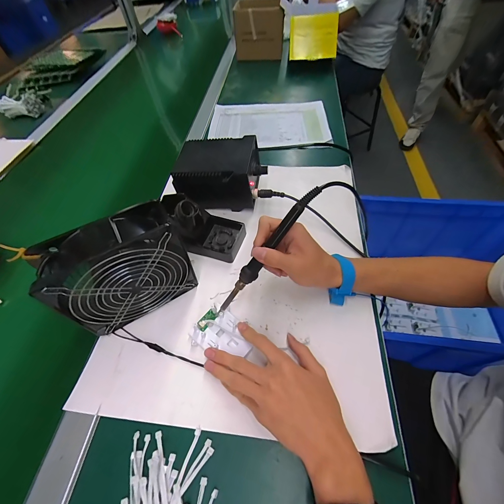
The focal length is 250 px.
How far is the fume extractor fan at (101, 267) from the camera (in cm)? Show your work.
Edges: (30, 295), (178, 235)
Physical size ≈ 20.6 cm
Apparent size = sqrt((178 - 30)^2 + (295 - 235)^2) = 160 px
Distance = focal length * physical size / apparent size = 250 * 20.6 / 160 = 32.2 cm
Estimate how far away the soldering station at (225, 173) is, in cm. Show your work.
Edges: (170, 172), (267, 172)
Physical size ≈ 18.5 cm
Apparent size = 267 - 170 = 97 px
Distance = focal length * physical size / apparent size = 250 * 18.5 / 97 = 47.7 cm
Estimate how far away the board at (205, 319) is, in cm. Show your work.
Edges: (216, 309), (198, 328)
Physical size ≈ 3.8 cm
Apparent size = sqrt((216 - 198)^2 + (328 - 309)^2) = 26 px
Distance = focal length * physical size / apparent size = 250 * 3.8 / 26 = 36.5 cm
